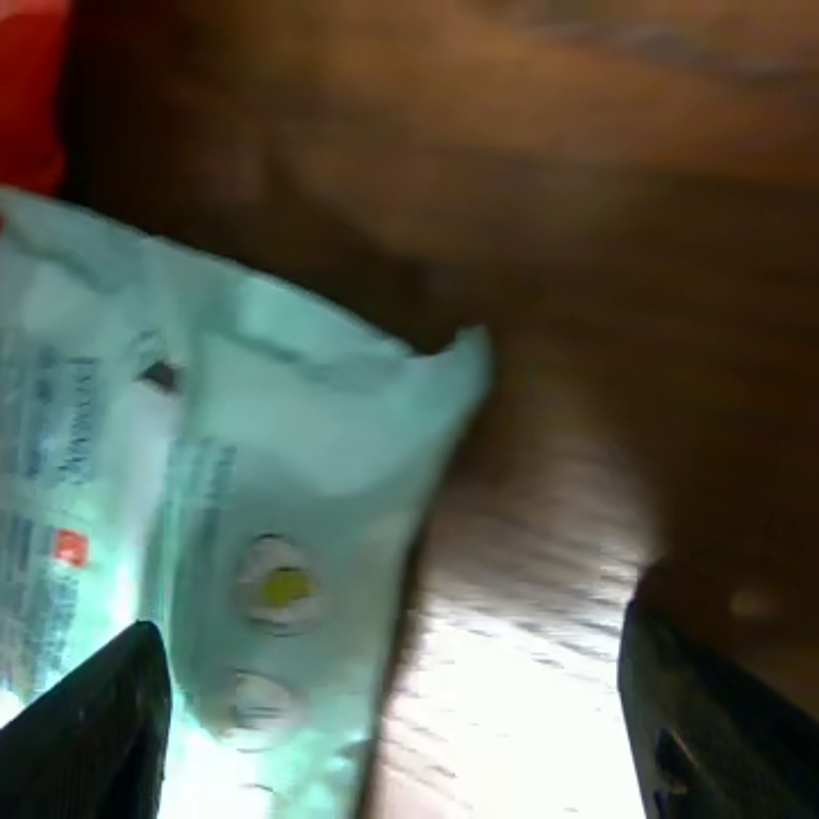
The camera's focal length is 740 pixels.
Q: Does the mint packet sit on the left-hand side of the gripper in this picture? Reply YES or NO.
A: YES
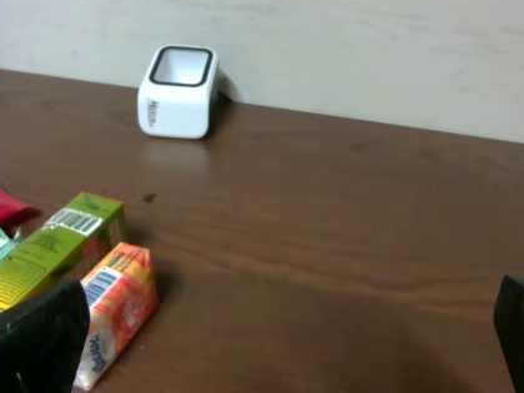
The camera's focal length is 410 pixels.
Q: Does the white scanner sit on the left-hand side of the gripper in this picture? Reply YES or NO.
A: YES
